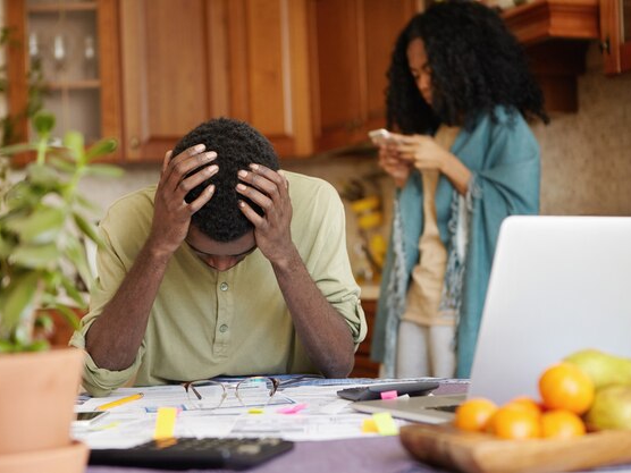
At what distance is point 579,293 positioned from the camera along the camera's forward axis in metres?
1.04

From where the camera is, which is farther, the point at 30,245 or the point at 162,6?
the point at 162,6

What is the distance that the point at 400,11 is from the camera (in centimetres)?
337

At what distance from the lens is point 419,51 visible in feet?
9.09

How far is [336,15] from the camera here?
3.82m

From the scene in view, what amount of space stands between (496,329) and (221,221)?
587 mm

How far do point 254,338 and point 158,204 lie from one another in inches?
13.3

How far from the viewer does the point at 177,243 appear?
1581 millimetres

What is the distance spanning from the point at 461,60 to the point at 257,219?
4.30 ft

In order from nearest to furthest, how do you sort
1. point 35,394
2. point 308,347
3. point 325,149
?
point 35,394 → point 308,347 → point 325,149

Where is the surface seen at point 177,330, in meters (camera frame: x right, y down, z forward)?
(-0.25, 0.17, 1.78)

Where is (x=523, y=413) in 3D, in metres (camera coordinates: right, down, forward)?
(0.19, 0.16, 0.89)

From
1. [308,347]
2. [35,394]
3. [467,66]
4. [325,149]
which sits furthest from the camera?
[325,149]

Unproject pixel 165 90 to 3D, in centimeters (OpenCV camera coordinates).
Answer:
(-62, -60, 411)

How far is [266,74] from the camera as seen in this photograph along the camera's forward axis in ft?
13.4

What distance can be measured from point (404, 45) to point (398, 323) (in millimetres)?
814

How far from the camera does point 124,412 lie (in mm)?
1289

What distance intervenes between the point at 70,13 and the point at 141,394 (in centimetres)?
298

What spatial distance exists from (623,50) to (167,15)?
7.52 feet

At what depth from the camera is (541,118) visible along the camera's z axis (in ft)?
8.90

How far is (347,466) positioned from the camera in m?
0.94

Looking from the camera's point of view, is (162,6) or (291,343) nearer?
(291,343)

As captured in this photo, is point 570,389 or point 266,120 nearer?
point 570,389
